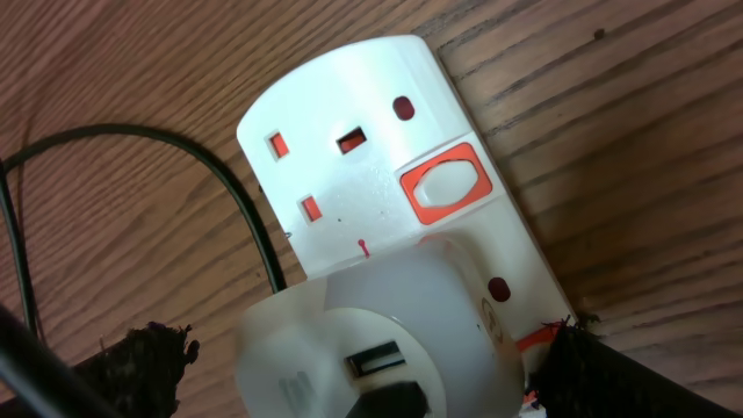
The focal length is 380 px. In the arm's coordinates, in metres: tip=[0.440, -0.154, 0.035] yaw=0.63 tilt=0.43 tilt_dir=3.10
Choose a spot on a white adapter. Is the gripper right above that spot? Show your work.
White adapter: at (347, 325)
Spot straight below the gripper: (367, 345)
Gap right in the picture ≈ 0.001 m
Gap up in the picture ≈ 0.013 m
Picture right, in the arm's axes = (cos(yaw), sin(yaw)) = (cos(0.63), sin(0.63)) = (0.808, 0.589)
Picture up, in the arm's axes = (-sin(yaw), cos(yaw)) = (-0.589, 0.808)
Move = gap right × picture right + gap up × picture up = 0.001 × (0.808, 0.589) + 0.013 × (-0.589, 0.808) = (-0.007, 0.011) m
New position = tip + move = (0.440, -0.154) + (-0.007, 0.011) = (0.433, -0.143) m
Length of the move = √((-0.007)² + 0.011²) = 0.013 m
Lined up (within 0.02 m)? 0.013 < 0.02, so yes
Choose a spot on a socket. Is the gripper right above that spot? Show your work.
Socket: at (383, 151)
Spot straight below the gripper: (367, 345)
Gap right in the picture ≈ -0.002 m
Gap up in the picture ≈ 0.048 m
Picture right, in the arm's axes = (cos(yaw), sin(yaw)) = (cos(0.63), sin(0.63)) = (0.808, 0.589)
Picture up, in the arm's axes = (-sin(yaw), cos(yaw)) = (-0.589, 0.808)
Move = gap right × picture right + gap up × picture up = -0.002 × (0.808, 0.589) + 0.048 × (-0.589, 0.808) = (-0.030, 0.038) m
New position = tip + move = (0.440, -0.154) + (-0.030, 0.038) = (0.410, -0.116) m
Length of the move = √((-0.030)² + 0.038²) = 0.048 m
Lined up (within 0.02 m)? 0.048 ≥ 0.02, so no
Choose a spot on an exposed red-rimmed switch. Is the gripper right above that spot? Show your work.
Exposed red-rimmed switch: at (445, 185)
Spot straight below the gripper: (367, 345)
Gap right in the picture ≈ 0.015 m
Gap up in the picture ≈ 0.040 m
Picture right, in the arm's axes = (cos(yaw), sin(yaw)) = (cos(0.63), sin(0.63)) = (0.808, 0.589)
Picture up, in the arm's axes = (-sin(yaw), cos(yaw)) = (-0.589, 0.808)
Move = gap right × picture right + gap up × picture up = 0.015 × (0.808, 0.589) + 0.040 × (-0.589, 0.808) = (-0.011, 0.041) m
New position = tip + move = (0.440, -0.154) + (-0.011, 0.041) = (0.429, -0.113) m
Length of the move = √((-0.011)² + 0.041²) = 0.042 m
Lined up (within 0.02 m)? 0.042 ≥ 0.02, so no
